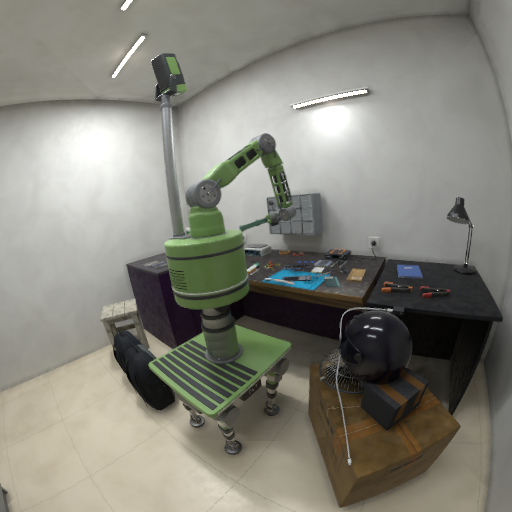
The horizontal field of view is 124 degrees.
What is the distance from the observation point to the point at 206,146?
233.1cm

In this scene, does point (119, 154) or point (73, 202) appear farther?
point (119, 154)

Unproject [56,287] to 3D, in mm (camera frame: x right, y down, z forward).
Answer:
(-1863, 294, 1638)

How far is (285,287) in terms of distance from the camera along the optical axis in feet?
4.06

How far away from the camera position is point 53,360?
155.4 centimetres

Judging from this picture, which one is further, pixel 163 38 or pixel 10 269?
pixel 10 269

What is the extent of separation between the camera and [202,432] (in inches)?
43.63

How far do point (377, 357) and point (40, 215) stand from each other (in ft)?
8.47

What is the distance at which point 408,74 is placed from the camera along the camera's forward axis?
1015 mm

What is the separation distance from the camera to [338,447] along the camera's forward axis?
0.65m

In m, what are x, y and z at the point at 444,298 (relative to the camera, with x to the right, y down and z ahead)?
(0.863, 0.195, 0.828)

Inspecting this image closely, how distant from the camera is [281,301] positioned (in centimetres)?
219.8

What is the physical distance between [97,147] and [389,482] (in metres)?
3.21

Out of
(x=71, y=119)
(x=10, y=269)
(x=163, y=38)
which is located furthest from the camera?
(x=71, y=119)

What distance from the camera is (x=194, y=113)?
2321mm

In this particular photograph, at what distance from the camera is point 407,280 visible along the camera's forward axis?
3.598ft

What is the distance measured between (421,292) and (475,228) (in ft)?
2.35

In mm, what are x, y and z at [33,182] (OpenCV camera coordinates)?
(-1995, -659, 1371)

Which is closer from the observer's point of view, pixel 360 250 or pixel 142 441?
pixel 142 441

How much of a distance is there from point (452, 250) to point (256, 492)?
1.80 meters

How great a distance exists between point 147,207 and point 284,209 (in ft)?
5.91

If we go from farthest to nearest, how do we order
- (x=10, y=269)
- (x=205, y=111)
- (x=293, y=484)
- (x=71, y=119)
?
(x=205, y=111) → (x=71, y=119) → (x=10, y=269) → (x=293, y=484)

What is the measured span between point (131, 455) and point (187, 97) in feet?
10.93
